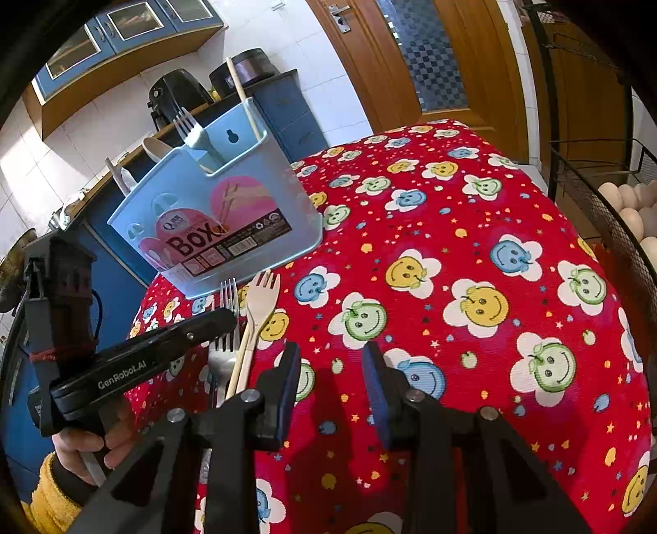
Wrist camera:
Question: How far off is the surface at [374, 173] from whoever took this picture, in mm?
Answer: 273 mm

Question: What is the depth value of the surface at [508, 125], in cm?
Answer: 84.0 cm

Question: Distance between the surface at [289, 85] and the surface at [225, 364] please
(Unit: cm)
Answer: 140.5 cm

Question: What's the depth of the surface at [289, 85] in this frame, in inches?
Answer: 39.8 in

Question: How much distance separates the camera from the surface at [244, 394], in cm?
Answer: 7.8 cm

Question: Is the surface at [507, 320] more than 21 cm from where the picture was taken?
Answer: No

